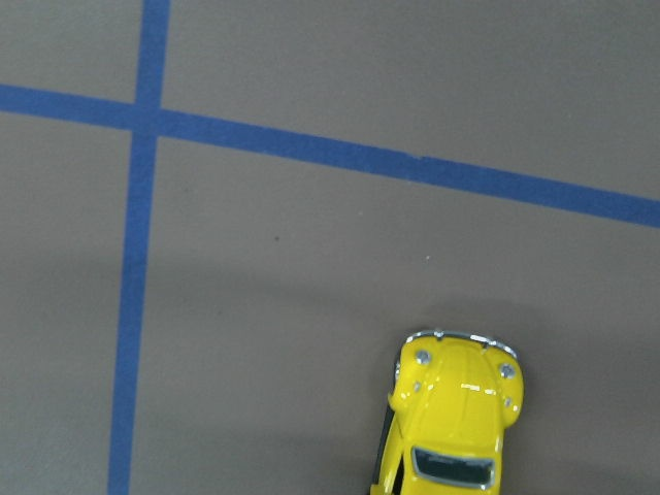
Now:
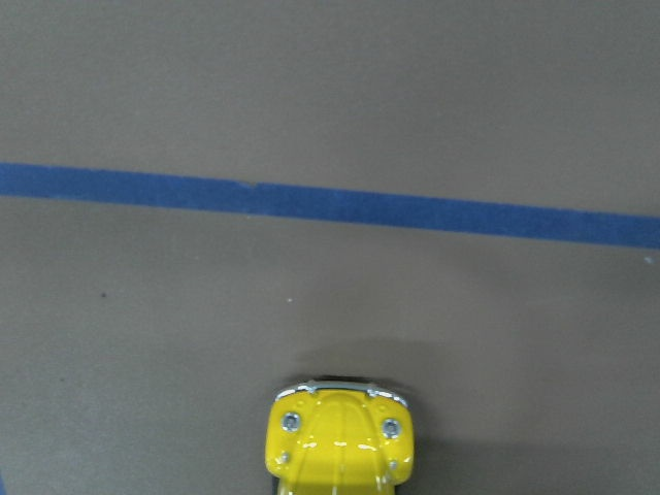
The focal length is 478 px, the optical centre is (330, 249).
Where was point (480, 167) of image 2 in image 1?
[589, 164]
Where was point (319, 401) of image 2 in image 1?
[444, 345]
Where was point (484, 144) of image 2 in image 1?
[594, 146]
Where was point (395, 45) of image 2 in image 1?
[535, 64]
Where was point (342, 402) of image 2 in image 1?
[465, 347]
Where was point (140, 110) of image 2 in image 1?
[331, 96]
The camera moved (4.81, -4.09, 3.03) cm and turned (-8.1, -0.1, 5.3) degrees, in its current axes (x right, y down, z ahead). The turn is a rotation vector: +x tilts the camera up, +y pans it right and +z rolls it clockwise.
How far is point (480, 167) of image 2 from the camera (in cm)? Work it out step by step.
In image 1: (589, 164)
Lens distortion: small
With the camera's turn undone = (589, 164) rotated by (8.1, 0.1, -5.3) degrees = (588, 67)
Parallax in x = 588 − 480 = 108 px
Pixels from centre = 588 − 330 = 258 px
Depth = (focal length × move right − pixels from centre × move ahead) ÷ parallax = (478 × 4.81 − 258 × 3.03) ÷ 108 = (2299.18 − 781.74) ÷ 108 = 1517.44 ÷ 108 = 14.1 cm
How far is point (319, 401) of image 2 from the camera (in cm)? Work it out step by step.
In image 1: (444, 345)
Lens distortion: small
With the camera's turn undone = (444, 345) rotated by (8.1, 0.1, -5.3) degrees = (448, 266)
Parallax in y = 266 − 401 = -135 px
Pixels from centre = 266 − 249 = 17 px
Depth = (focal length × move down − pixels from centre × move ahead) ÷ parallax = (478 × (-4.09) − 17 × 3.03) ÷ (-135) = (-1955.02 − 51.51) ÷ (-135) = -2006.53 ÷ (-135) = 14.9 cm
